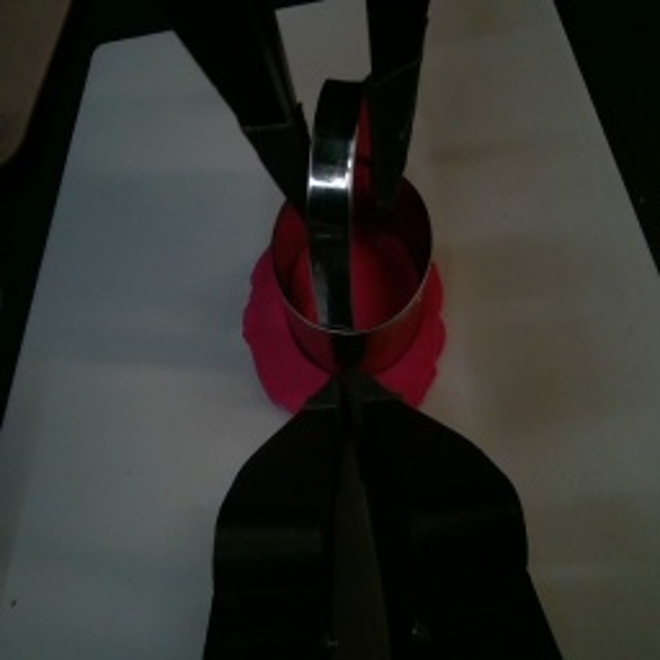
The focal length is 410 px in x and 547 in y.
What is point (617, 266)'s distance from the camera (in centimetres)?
16.0

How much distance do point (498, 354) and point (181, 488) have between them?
0.12m

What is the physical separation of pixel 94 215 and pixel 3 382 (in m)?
0.07

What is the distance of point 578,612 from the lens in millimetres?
124

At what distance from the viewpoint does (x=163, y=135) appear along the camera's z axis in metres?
0.21

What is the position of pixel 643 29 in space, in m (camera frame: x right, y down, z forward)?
(0.157, -0.114, 0.201)

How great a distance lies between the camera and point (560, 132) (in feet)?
0.60

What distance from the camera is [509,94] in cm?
19.6

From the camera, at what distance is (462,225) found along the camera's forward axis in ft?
0.57

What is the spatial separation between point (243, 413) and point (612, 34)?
22.7cm

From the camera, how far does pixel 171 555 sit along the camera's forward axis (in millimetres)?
140

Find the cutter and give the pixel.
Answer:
[375, 271]

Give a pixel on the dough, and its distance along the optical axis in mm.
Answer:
(279, 349), 147 mm

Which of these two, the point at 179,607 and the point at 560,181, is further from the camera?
the point at 560,181

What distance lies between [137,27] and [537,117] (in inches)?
9.05

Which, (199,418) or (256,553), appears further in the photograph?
(199,418)

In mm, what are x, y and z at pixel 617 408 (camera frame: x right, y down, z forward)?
(103, 21, 143)

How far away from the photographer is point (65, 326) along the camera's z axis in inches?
6.95

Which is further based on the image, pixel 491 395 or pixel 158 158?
pixel 158 158
